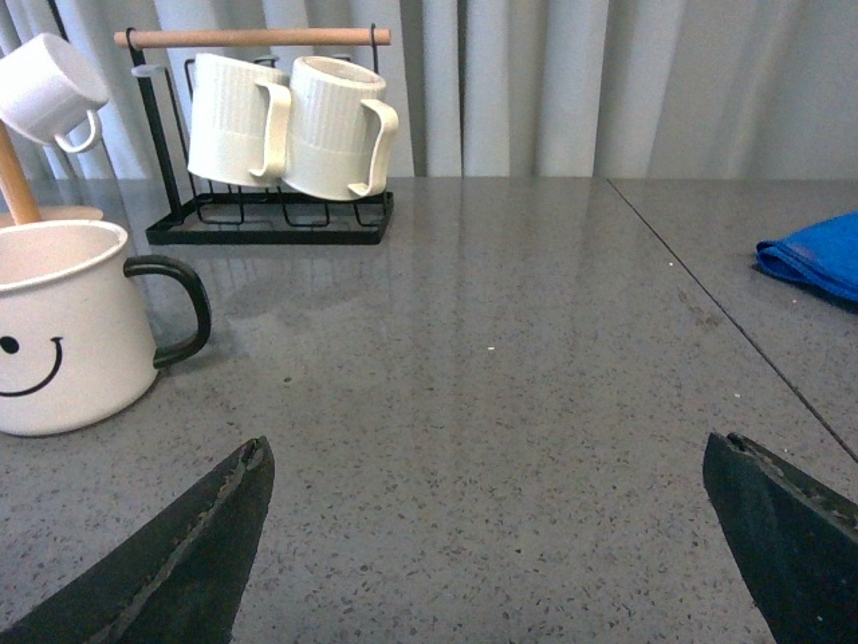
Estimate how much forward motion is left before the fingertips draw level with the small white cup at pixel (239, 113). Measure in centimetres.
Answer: 38.6
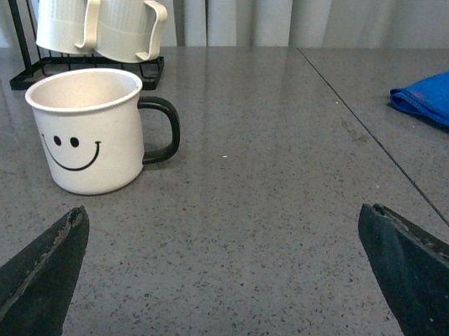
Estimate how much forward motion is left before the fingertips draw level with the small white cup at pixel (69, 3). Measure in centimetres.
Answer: 38.8
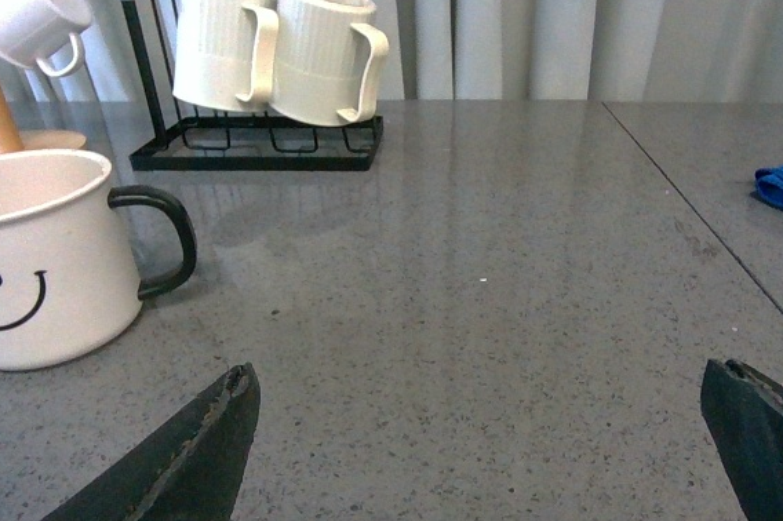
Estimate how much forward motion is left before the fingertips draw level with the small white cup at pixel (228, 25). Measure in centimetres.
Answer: 38.7
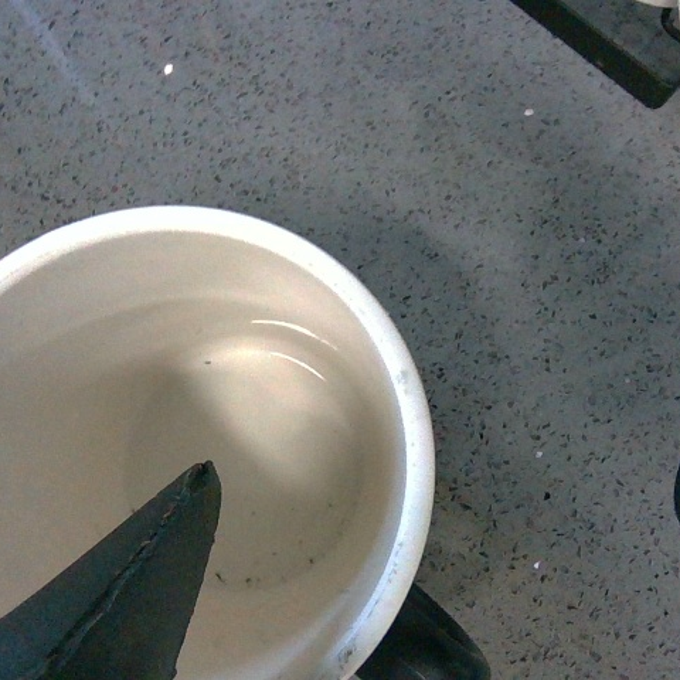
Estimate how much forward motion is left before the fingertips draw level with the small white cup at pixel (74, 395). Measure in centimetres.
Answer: 4.0
